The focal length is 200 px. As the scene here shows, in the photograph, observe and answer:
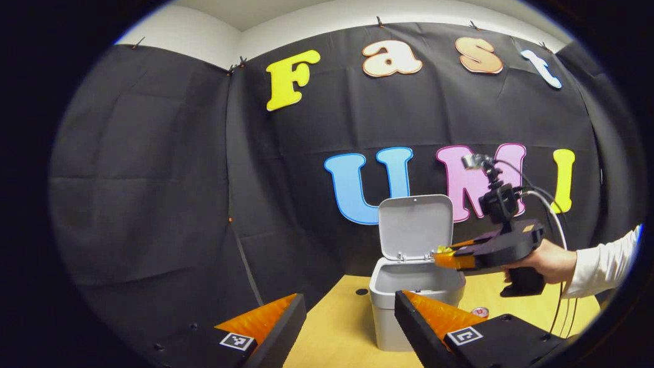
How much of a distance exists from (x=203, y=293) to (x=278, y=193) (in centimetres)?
62.9

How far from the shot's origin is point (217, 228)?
76.4 cm

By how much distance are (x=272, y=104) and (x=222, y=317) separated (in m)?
1.146

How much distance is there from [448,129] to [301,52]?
77.8cm

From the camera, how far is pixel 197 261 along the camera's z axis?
2.105ft

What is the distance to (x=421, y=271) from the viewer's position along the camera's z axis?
491mm

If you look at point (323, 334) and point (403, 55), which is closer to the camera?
point (323, 334)

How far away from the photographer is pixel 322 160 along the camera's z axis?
79.0cm

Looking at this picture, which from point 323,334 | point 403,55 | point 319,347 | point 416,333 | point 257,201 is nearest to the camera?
point 416,333

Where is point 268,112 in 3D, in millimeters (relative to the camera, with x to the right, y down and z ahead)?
(-271, -375, 840)

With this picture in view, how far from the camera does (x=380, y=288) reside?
47.4 cm

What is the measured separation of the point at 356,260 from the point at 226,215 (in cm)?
64.0

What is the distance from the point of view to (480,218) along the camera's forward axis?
582 mm

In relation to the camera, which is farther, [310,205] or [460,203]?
[310,205]

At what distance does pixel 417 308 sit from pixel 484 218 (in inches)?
28.59

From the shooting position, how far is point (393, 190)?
0.701m

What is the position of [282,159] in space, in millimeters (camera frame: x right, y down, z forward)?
(-195, -122, 855)

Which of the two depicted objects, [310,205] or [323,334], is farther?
[310,205]

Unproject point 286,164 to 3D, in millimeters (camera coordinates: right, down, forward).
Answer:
(-177, -99, 852)

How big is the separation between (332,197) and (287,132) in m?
0.373

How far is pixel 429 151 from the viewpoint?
63.7 cm

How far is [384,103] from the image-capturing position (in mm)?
681

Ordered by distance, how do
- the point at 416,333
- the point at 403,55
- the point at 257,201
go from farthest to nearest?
1. the point at 257,201
2. the point at 403,55
3. the point at 416,333
